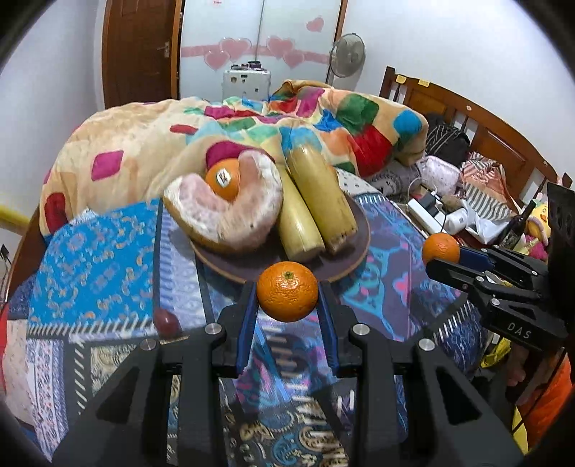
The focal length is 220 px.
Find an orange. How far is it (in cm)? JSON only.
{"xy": [286, 289], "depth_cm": 10.6}
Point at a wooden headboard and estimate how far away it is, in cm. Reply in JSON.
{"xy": [458, 107], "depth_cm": 85.5}
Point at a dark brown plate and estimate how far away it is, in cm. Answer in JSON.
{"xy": [240, 268], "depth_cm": 18.2}
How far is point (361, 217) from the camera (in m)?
0.24
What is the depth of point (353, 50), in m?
1.26
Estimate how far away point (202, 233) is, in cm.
18.2
